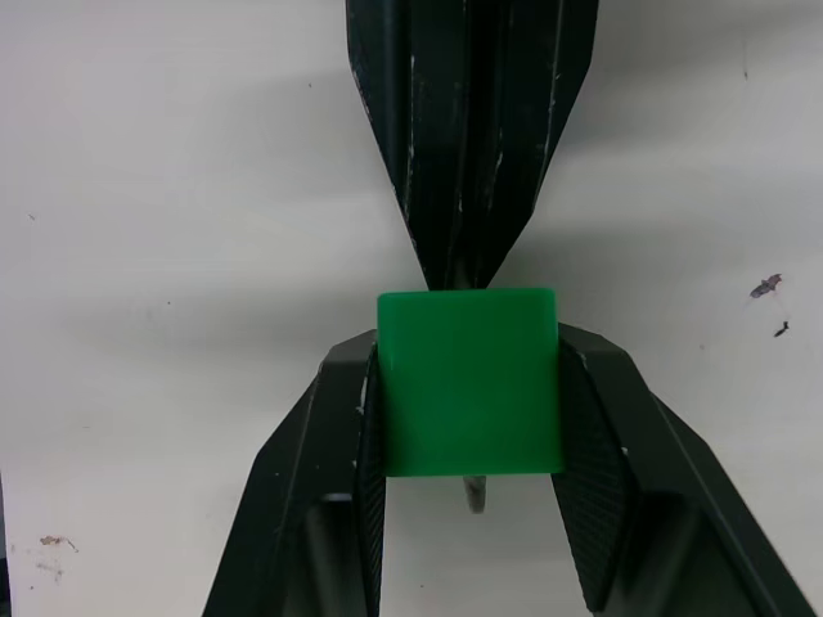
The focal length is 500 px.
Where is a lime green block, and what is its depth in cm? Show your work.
Pixel: (467, 356)
Edge pixels: (466, 290), (472, 474)
Size in pixels = √((472 - 466)² + (474 - 290)²) = 184 px
Actual size ≈ 2.8 cm
Depth = focal length × actual size / size in pixels = 500 × 2.8 / 184 = 7.6 cm
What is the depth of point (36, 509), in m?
0.10
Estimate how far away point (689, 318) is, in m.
0.10
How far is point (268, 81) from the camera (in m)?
0.11
